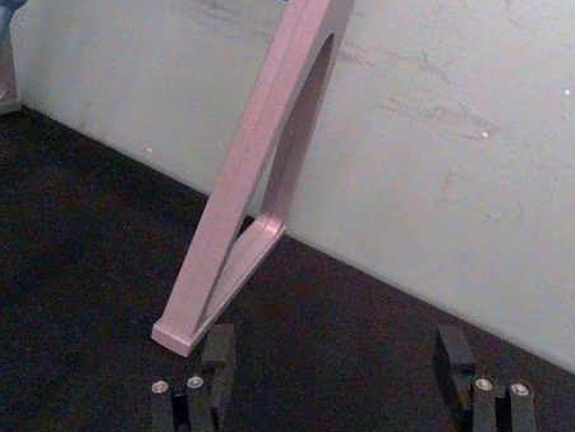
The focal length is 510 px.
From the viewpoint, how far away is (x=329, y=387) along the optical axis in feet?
1.055

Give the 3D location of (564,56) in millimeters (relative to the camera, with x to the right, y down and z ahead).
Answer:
(194, -111, 334)

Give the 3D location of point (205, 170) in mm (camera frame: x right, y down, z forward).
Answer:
(-75, -42, 466)

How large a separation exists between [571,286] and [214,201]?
0.981 feet

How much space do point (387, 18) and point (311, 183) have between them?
0.148m

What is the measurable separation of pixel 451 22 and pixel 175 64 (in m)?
0.231

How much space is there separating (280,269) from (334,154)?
10.4 cm

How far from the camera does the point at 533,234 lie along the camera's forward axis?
389 mm

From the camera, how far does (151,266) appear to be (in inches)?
14.24

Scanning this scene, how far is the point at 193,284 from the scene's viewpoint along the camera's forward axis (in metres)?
0.294

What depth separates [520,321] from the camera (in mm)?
419

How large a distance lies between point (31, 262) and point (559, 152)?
1.223 feet

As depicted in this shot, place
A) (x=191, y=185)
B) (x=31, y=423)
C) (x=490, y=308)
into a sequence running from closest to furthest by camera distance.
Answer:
(x=31, y=423)
(x=490, y=308)
(x=191, y=185)

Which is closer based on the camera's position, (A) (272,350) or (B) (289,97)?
(B) (289,97)

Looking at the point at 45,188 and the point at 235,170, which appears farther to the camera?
the point at 45,188

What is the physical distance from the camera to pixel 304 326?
1.185 feet

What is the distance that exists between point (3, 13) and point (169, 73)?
0.556 ft

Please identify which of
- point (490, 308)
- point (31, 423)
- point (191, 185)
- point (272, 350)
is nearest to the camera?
point (31, 423)

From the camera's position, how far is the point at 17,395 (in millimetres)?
255

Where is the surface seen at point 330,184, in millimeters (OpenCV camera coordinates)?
(37, -27, 426)

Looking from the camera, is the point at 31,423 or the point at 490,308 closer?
the point at 31,423

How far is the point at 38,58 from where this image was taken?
47.4cm

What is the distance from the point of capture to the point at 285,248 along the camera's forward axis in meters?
0.435
